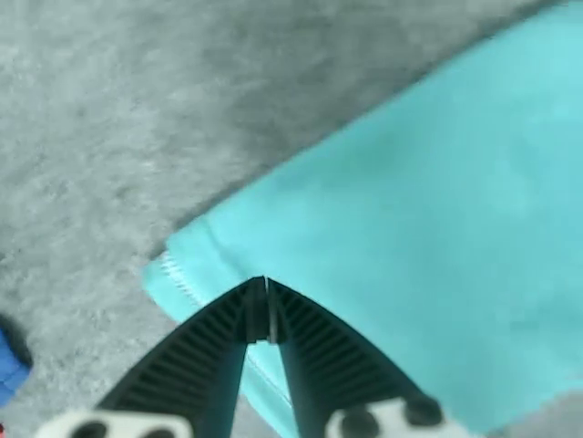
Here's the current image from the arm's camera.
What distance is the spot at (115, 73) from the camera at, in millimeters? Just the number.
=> 158
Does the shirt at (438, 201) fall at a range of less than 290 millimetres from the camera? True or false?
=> True
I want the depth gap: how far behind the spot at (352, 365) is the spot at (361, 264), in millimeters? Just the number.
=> 78
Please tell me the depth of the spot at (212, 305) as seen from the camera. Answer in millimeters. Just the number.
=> 115
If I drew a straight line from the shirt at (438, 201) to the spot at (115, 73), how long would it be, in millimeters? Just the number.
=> 134
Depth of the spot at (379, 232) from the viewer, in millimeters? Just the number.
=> 166
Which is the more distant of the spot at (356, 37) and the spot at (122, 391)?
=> spot at (356, 37)
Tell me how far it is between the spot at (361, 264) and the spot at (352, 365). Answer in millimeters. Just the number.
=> 81
